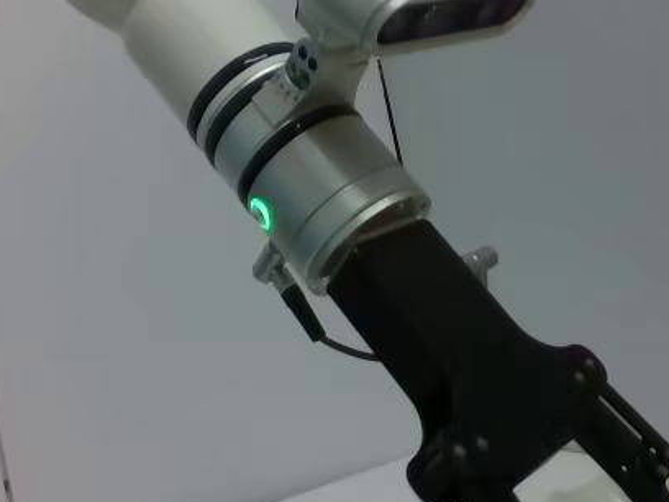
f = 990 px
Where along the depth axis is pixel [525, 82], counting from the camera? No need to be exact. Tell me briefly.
About 773 millimeters from the camera.
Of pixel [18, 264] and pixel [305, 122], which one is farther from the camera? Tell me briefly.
Pixel [18, 264] sits farther back.
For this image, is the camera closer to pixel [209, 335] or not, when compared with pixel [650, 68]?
no
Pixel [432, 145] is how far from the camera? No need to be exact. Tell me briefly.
Approximately 899 millimeters.
